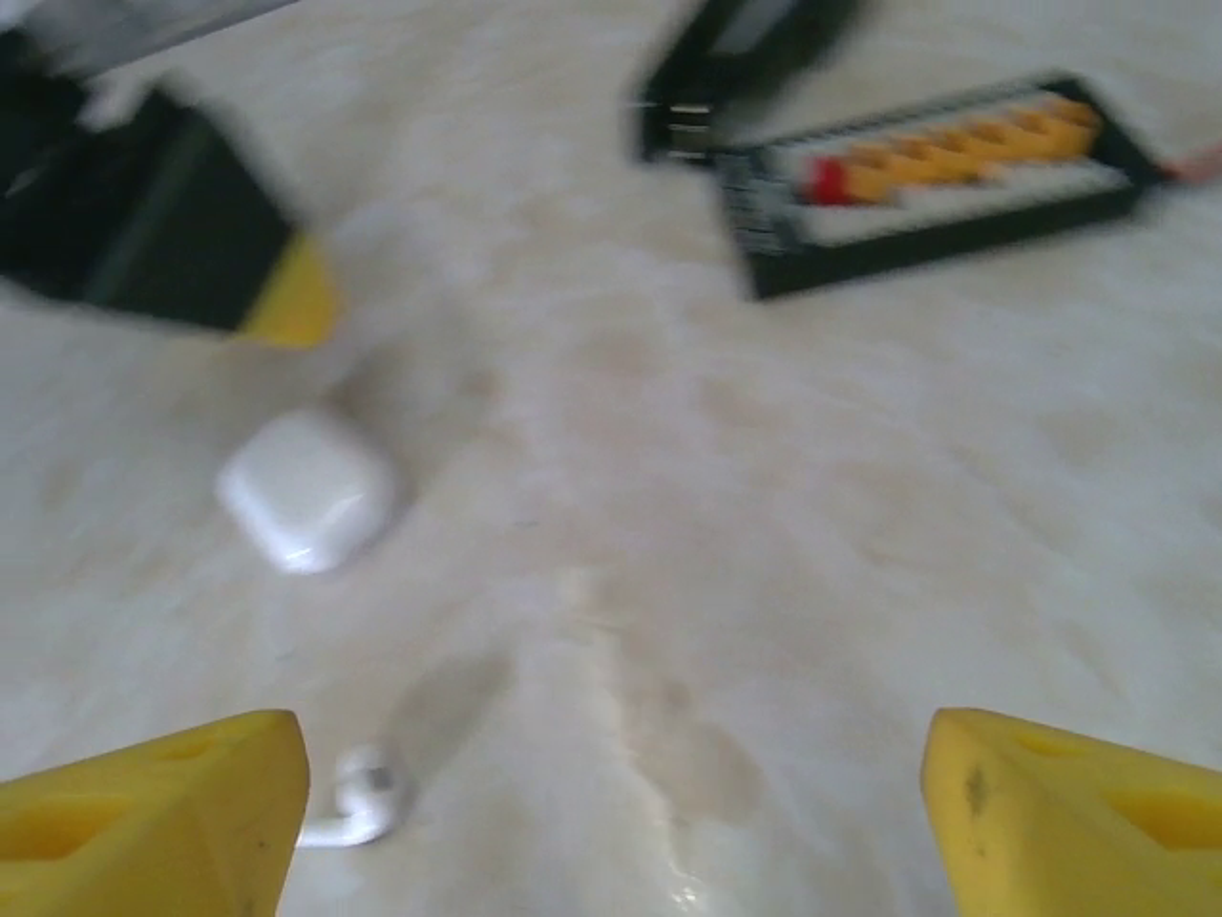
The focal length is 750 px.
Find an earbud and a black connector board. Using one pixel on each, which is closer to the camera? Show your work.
Earbud: at (371, 782), depth ≈ 19.2 cm
Black connector board: at (799, 247), depth ≈ 25.9 cm
Depths: 19.2 < 25.9
Closer: earbud
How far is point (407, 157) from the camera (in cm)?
36.1
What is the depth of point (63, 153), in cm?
17.5
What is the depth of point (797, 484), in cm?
23.1
